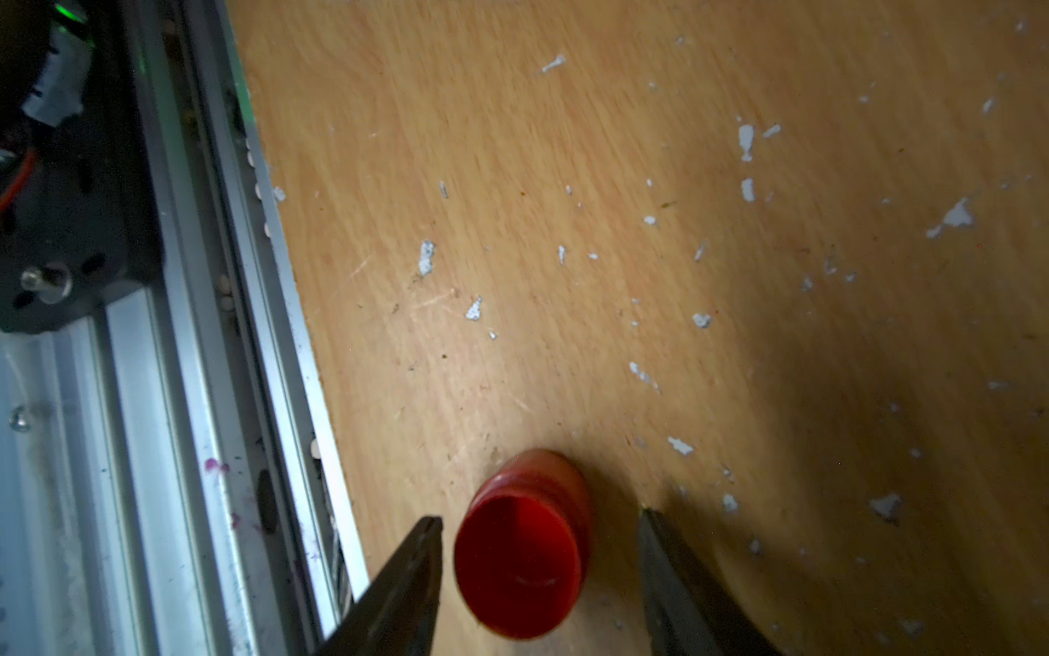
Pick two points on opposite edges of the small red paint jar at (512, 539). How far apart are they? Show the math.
Real size ≈ 3.1 cm
Opposite edges: (460, 525), (588, 561)
Apparent size = √((588 − 460)² + (561 − 525)²) = 133 px
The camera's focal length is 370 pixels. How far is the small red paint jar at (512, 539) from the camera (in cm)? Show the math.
Depth = focal length × real size / apparent size = 370 × 3.1 / 133 = 8.6 cm
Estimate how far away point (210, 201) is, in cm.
16.7
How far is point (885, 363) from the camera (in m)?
0.102
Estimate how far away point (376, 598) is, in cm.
7.0
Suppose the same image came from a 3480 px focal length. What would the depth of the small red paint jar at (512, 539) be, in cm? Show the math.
Depth = focal length × real size / apparent size = 3480 × 3.1 / 133 = 81.1 cm
